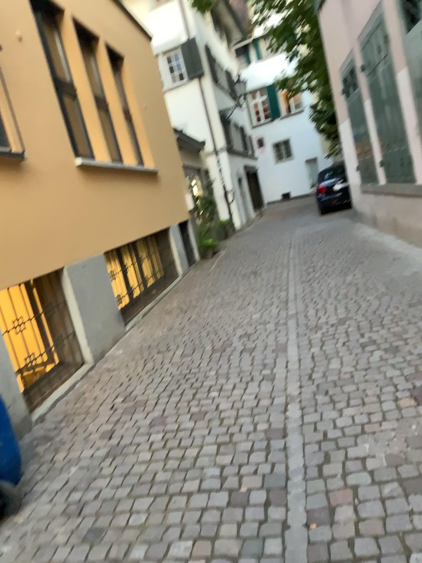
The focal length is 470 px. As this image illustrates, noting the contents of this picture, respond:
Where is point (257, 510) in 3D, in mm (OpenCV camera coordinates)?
(209, 1037, 2072)

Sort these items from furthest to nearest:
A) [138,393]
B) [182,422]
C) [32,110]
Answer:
[32,110] > [138,393] > [182,422]

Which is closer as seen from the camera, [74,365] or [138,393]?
[138,393]

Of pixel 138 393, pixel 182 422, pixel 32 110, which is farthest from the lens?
pixel 32 110

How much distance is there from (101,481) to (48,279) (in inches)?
89.7

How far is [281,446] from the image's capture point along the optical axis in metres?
2.52

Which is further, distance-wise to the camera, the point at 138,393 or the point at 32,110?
the point at 32,110

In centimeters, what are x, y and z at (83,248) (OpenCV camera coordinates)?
(-132, -28, 489)

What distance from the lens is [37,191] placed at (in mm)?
4297

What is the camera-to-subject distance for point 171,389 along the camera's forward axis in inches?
141

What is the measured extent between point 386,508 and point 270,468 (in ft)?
2.01

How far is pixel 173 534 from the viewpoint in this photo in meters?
2.02

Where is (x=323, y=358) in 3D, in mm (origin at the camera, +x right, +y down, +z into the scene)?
(857, 629, 3551)

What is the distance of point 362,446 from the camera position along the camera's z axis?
7.64 ft

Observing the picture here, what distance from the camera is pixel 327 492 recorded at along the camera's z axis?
2.07m

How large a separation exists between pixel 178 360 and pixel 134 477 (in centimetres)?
171

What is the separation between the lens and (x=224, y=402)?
125 inches

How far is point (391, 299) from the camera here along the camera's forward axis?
14.9 ft

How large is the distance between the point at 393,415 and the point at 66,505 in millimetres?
1781

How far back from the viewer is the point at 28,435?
3244mm

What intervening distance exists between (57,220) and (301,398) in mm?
2864

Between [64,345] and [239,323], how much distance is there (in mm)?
1781
